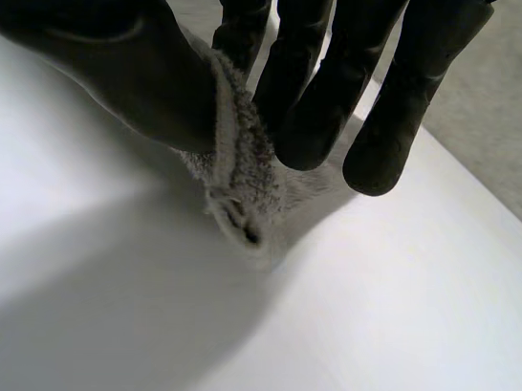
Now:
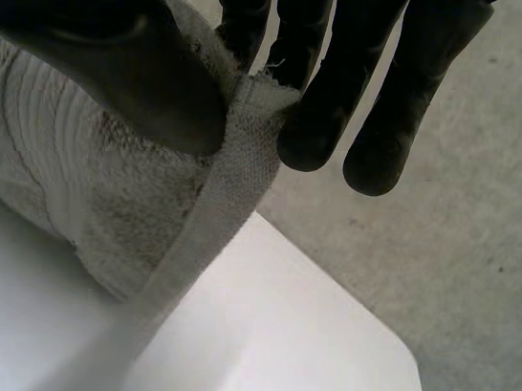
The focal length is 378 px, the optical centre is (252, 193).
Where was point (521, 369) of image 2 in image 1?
out of view
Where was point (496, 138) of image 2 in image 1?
out of view
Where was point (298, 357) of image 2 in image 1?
[476, 265]
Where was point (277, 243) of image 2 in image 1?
[435, 149]
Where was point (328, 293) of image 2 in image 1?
[493, 211]
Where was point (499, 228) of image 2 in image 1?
out of view
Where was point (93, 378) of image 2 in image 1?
[286, 236]
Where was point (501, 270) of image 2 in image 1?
out of view
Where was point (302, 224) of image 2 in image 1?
[466, 130]
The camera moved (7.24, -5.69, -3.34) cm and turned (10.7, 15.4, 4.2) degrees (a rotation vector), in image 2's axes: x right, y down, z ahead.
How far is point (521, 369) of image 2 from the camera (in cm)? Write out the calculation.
In image 1: out of view, so can't triangulate
Estimated depth ~ 63.8 cm
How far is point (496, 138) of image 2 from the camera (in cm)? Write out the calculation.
In image 1: out of view, so can't triangulate
Estimated depth ~ 59.5 cm
